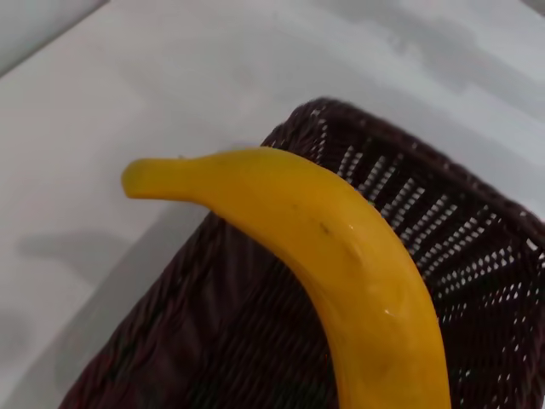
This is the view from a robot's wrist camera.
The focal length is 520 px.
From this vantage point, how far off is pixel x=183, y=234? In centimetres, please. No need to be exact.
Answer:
34 cm
